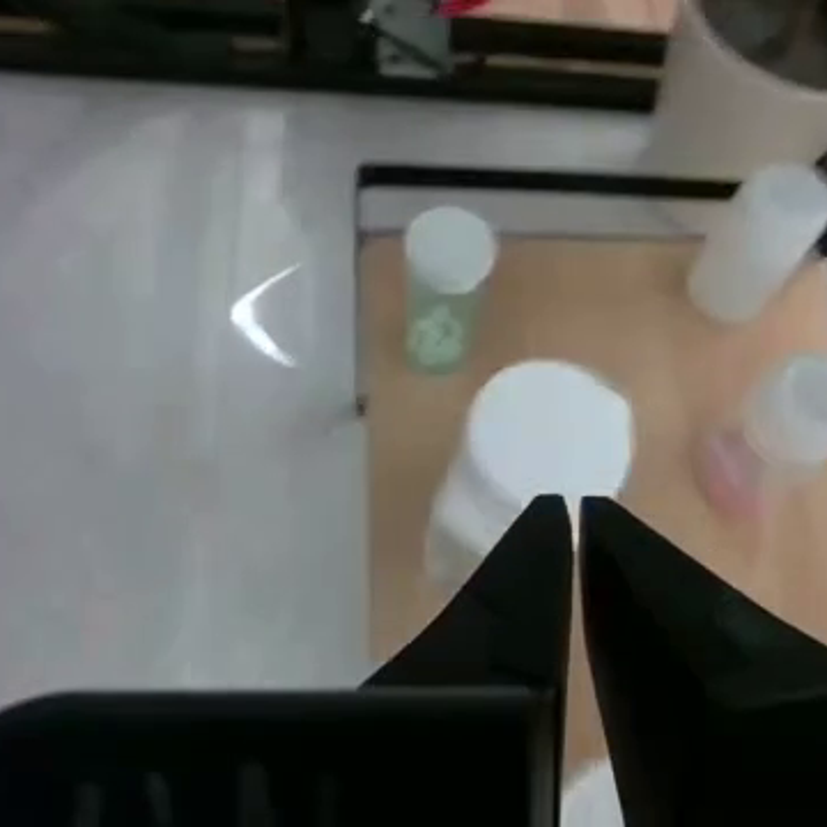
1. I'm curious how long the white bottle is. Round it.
0.06 m
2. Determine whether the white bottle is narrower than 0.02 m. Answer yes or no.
No
